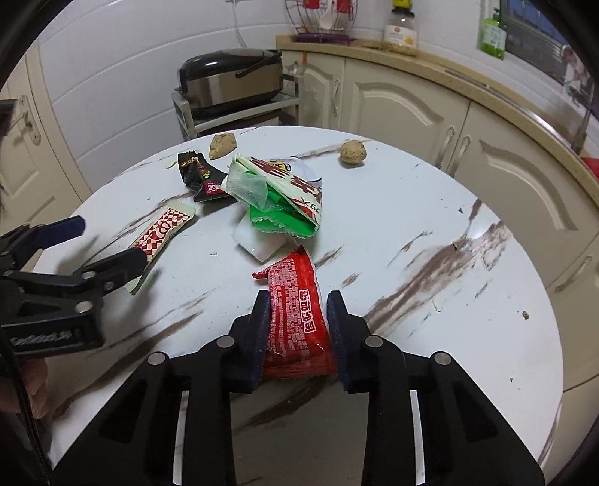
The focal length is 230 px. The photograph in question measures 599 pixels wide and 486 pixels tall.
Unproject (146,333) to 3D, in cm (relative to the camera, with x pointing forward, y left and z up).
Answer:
(10.9, 9.0, -5.5)

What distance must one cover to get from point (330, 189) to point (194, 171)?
11.6 centimetres

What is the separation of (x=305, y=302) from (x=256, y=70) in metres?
0.70

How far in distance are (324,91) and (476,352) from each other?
2.736 ft

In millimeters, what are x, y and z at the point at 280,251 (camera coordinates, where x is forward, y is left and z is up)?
(145, 11, -6)

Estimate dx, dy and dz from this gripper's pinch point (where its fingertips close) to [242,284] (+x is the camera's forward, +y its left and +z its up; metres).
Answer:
(0.002, 0.033, 0.011)

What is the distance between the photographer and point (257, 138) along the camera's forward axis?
0.804 feet

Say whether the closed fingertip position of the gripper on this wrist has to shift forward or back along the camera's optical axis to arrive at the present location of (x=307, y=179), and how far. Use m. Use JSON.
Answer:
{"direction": "forward", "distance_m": 0.053}

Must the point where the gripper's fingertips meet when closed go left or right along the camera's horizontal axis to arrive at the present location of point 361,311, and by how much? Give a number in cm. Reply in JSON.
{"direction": "right", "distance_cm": 3.4}

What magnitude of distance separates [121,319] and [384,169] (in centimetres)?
24.9

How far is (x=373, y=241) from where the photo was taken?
14.9cm

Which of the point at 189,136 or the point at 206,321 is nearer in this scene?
the point at 206,321

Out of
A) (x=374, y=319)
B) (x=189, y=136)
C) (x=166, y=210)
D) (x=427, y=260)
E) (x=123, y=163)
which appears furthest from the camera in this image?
(x=123, y=163)

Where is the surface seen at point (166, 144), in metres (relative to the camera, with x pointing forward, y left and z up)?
(0.783, 0.536, 0.399)

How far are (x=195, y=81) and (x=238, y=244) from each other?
63.1cm

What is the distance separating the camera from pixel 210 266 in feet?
0.46

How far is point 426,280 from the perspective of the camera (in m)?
0.13

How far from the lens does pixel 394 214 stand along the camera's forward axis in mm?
166

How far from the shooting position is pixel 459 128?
37.7 cm

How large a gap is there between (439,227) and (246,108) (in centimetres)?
69.8

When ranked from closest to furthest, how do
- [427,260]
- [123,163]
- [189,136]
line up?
[427,260] → [189,136] → [123,163]

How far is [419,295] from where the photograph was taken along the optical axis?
12.3 centimetres

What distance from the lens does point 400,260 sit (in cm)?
13.9

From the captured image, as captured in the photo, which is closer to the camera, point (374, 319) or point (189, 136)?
point (374, 319)

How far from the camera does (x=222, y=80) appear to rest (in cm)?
51.9

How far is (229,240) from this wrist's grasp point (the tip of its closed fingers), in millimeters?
64

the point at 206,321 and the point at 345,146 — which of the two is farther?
the point at 345,146
